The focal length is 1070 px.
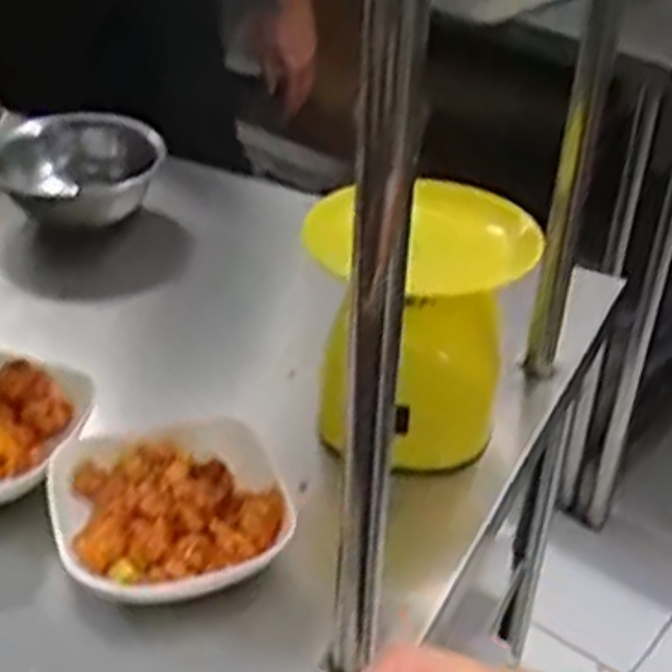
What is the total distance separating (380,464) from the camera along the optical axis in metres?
0.536

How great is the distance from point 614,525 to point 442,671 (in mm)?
1476

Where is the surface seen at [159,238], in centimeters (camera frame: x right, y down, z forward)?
(-17.2, -9.4, 105.0)

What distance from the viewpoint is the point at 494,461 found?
809 millimetres

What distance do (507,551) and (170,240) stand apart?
486 millimetres

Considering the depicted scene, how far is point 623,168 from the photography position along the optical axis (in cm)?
150.2

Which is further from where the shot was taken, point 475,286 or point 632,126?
point 632,126

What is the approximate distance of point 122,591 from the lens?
629 millimetres

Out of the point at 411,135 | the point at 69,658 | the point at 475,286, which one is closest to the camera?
the point at 411,135

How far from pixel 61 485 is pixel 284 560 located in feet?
0.504

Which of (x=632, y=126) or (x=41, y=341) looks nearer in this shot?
(x=41, y=341)

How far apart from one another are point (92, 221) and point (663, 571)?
1.124 metres

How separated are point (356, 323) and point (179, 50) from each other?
1.156 metres

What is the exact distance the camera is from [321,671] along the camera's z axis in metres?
0.626

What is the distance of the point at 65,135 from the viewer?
1.026m

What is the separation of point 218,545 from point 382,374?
0.216 meters

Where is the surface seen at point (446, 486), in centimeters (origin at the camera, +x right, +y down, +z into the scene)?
(8.2, 11.2, 78.5)

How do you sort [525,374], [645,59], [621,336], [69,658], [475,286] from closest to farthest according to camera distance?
1. [69,658]
2. [475,286]
3. [525,374]
4. [645,59]
5. [621,336]

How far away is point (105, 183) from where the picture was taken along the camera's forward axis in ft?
3.441

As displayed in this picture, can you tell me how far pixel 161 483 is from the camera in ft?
2.253

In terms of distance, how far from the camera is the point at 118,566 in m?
0.655

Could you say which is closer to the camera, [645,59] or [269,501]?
[269,501]

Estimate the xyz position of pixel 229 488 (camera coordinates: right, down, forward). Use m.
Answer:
(-0.070, 0.100, 0.692)
